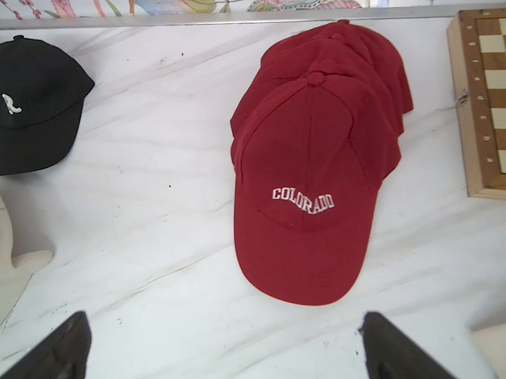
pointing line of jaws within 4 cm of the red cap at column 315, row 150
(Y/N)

N

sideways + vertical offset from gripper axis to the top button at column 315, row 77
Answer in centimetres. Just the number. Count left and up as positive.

(-8.3, 4.5)

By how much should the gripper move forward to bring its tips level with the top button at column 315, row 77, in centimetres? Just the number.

21.1

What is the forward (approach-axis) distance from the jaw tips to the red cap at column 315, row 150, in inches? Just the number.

7.0

